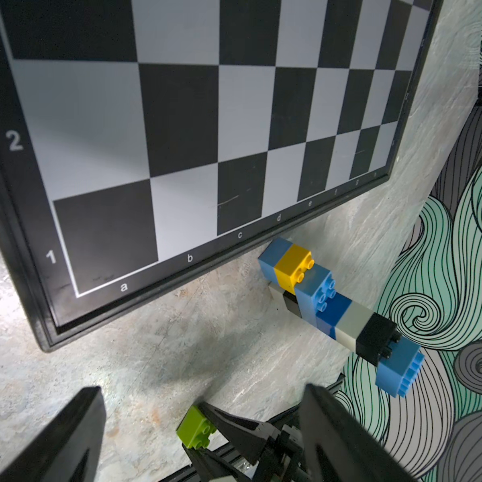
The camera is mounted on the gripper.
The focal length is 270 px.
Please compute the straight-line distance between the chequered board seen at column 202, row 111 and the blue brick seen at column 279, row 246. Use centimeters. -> 17.1 cm
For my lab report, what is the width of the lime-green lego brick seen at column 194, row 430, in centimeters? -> 3.4 cm
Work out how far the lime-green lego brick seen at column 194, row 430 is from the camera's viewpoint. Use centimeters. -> 27.3 cm
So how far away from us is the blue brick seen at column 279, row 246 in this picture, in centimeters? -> 26.4 cm
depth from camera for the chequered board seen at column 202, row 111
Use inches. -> 4.8 in
